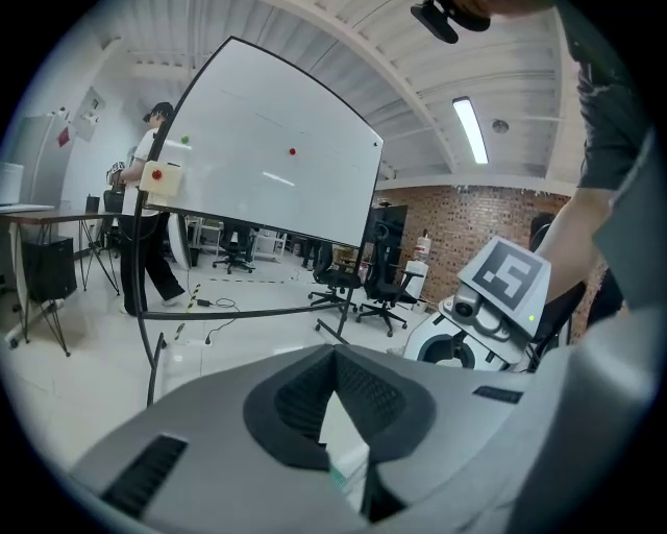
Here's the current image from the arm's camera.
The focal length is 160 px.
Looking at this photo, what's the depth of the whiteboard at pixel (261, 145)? 0.56 m
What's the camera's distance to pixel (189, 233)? 2.58 m
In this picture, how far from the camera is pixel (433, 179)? 2.92 m
